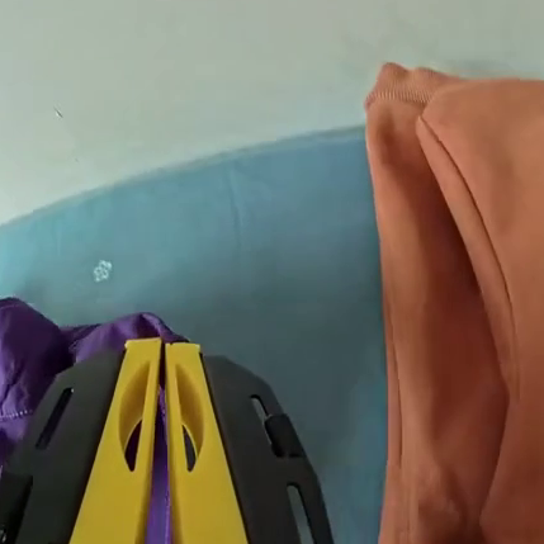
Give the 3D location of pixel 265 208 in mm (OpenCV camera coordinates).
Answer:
(-5, -67, 385)

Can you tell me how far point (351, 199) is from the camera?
1.208 ft

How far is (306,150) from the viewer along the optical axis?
1.410 feet

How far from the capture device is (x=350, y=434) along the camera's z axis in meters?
0.241

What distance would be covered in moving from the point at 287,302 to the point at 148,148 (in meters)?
0.307

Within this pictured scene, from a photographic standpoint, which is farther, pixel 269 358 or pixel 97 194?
pixel 97 194

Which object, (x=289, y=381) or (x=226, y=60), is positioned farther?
(x=226, y=60)

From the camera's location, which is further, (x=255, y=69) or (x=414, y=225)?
(x=255, y=69)

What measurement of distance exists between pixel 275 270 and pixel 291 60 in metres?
0.248

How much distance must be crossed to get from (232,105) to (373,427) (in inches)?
15.02

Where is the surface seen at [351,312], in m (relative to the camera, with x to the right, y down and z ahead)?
(0.066, 0.031, 0.297)

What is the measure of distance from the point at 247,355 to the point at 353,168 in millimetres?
238

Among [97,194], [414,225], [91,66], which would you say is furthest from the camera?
[97,194]

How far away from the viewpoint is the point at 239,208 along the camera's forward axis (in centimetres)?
39.3

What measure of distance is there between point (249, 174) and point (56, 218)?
311mm

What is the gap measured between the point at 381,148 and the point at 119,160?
361 millimetres

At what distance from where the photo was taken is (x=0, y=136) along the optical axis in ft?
1.345

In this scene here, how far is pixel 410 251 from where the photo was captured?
0.239 m

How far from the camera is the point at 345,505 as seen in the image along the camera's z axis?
0.212 metres

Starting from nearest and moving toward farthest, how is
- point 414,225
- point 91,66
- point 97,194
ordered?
point 414,225
point 91,66
point 97,194

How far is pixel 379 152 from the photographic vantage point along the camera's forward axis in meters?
0.287

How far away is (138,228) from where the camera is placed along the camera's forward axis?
415 millimetres

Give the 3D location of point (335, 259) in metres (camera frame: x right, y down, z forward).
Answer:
(0.058, -0.012, 0.331)
